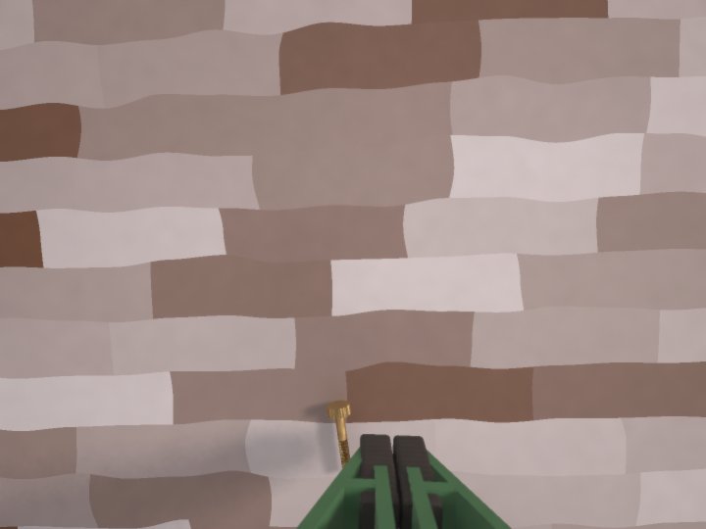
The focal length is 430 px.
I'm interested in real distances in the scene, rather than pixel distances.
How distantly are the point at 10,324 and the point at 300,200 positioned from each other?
10.2 cm

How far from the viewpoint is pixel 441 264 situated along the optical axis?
132mm

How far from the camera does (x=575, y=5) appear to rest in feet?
0.41

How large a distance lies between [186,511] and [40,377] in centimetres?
6.4

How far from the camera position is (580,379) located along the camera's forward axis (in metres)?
0.13

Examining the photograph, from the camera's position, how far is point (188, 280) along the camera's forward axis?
0.14 m

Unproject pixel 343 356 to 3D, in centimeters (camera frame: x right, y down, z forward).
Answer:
(-0.3, 2.9, 13.4)

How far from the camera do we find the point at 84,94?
132 mm

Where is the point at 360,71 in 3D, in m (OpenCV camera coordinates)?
(0.002, -0.058, 0.129)

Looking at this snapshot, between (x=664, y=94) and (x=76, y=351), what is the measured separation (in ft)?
0.64

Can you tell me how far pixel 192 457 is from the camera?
13.8 centimetres

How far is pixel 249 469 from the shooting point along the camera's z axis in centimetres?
13.8

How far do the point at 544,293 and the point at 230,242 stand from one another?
0.10 meters

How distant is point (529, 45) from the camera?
12.7 cm
